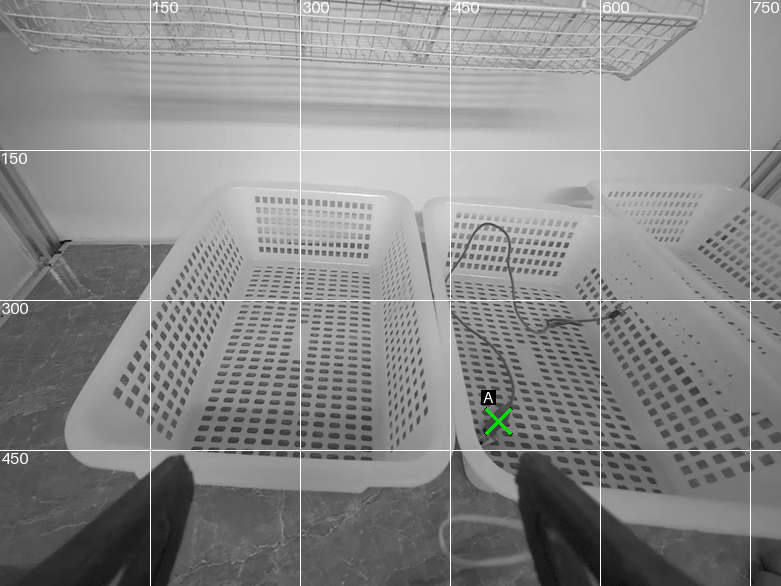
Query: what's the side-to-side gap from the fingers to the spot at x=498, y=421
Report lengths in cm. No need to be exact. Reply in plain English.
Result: The left-right offset of the spot at x=498, y=421 with respect to the end effector is 15 centimetres right.
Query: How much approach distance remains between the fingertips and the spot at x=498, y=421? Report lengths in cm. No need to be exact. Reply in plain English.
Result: The gripper's remaining advance to be level with the spot at x=498, y=421 is 17 centimetres.
